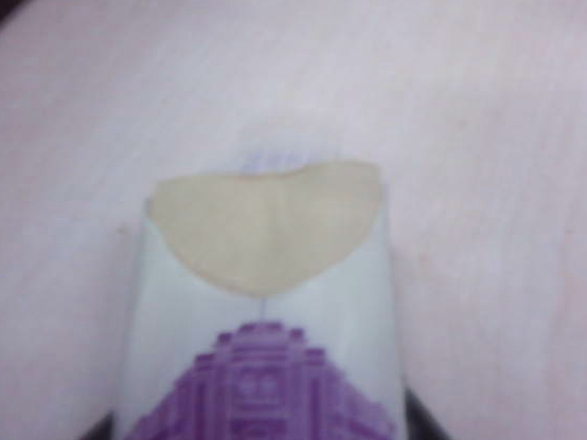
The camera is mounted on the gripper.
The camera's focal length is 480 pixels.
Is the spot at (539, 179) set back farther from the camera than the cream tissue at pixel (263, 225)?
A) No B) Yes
B
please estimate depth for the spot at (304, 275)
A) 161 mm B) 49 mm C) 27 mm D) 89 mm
D
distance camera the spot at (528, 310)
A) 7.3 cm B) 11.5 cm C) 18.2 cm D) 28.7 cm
B
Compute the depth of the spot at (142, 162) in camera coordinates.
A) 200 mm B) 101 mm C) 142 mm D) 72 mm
C
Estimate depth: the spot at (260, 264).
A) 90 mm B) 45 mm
A
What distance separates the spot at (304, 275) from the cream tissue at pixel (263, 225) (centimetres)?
1.4 cm
